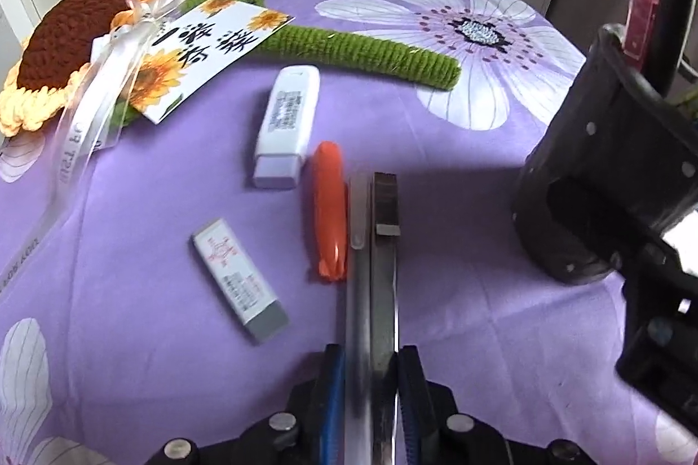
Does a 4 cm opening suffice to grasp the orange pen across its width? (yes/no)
yes

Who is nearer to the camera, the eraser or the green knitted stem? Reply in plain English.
Weighing the eraser against the green knitted stem for camera distance, the nearer is the eraser.

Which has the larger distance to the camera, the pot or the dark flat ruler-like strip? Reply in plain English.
Ranking the pot and the dark flat ruler-like strip by depth, the farther comes out as the dark flat ruler-like strip.

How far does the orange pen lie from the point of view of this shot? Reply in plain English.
In camera coordinates, the orange pen has a depth of 13.9 cm.

